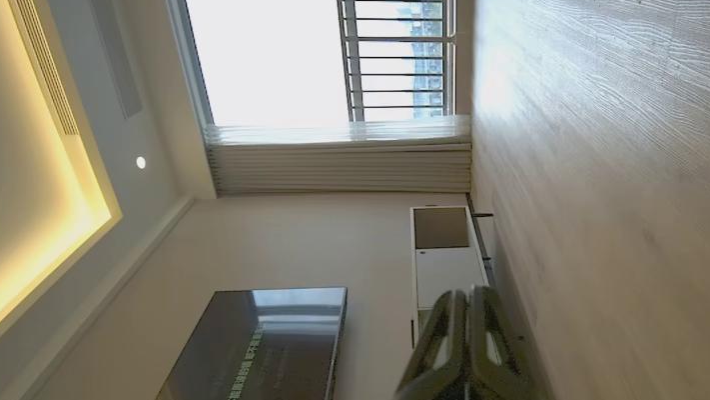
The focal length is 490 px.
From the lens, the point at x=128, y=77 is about 3.60 meters away.
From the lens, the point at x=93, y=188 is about 3.30 meters away.
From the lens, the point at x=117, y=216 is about 3.39 meters away.
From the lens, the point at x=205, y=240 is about 3.46 meters away.
